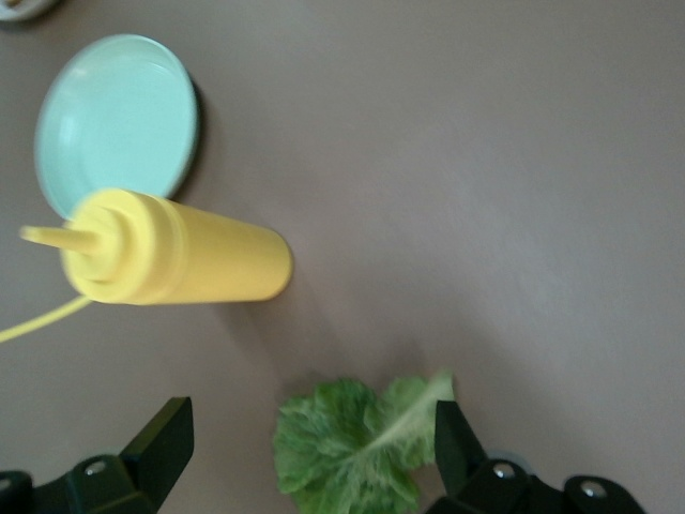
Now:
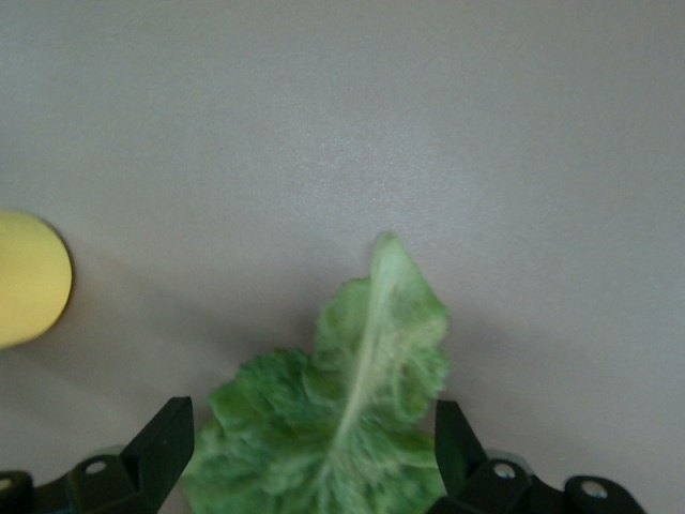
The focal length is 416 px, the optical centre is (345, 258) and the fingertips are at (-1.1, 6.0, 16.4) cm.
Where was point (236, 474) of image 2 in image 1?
[306, 430]
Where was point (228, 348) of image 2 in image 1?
[338, 366]
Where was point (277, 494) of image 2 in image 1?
[321, 453]
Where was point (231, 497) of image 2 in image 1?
[298, 439]
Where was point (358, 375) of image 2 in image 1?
[393, 426]
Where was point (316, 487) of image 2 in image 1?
[341, 464]
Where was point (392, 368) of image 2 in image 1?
[412, 435]
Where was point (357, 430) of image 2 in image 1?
[377, 452]
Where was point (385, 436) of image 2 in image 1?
[389, 464]
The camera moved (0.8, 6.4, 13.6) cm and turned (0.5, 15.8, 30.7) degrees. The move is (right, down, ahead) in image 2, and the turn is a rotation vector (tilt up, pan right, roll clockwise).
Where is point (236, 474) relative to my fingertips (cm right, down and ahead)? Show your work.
Match in image 1: (306, 430)
Lens distortion: small
Corrected for the turn = (306, 430) rotated by (-0.5, -15.8, -30.7) degrees = (291, 466)
Disparity in x = 291 - 236 = 55 px
Pixels from centre = 291 - 345 = -54 px
Depth = (focal length * move right - pixels from centre * move ahead) / disparity = (416 * 0.8 - (-54) * 13.6) / 55 = (332.8 - (-734.4)) / 55 = 1067.2 / 55 = 19.4 cm
Right of the camera = (x - centre x) * depth / focal length = (236 - 345) * 19.4 / 416 = -5.1 cm
Down from the camera = (y - centre y) * depth / focal length = (474 - 258) * 19.4 / 416 = 10.1 cm
Offset = (right, down, depth) - fingertips = (-5.1, 10.1, 19.4) - (-1.1, 6.0, 16.4) = (-4.0, 4.1, 3.0) cm
Between the fingers? no
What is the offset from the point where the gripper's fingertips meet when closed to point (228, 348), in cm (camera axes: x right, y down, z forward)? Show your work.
Match in image 1: (338, 366)
Lens distortion: small
Corrected for the turn = (338, 366) rotated by (-0.5, -15.8, -30.7) degrees = (285, 391)
Disparity in x = 285 - 228 = 57 px
Pixels from centre = 285 - 345 = -60 px
Depth = (focal length * move right - pixels from centre * move ahead) / disparity = (416 * 0.8 - (-60) * 13.6) / 57 = (332.8 - (-816)) / 57 = 1148.8 / 57 = 20.2 cm
Right of the camera = (x - centre x) * depth / focal length = (228 - 345) * 20.2 / 416 = -5.7 cm
Down from the camera = (y - centre y) * depth / focal length = (348 - 258) * 20.2 / 416 = 4.4 cm
Offset = (right, down, depth) - fingertips = (-5.7, 4.4, 20.2) - (-1.1, 6.0, 16.4) = (-4.6, -1.6, 3.8) cm
Between the fingers? no
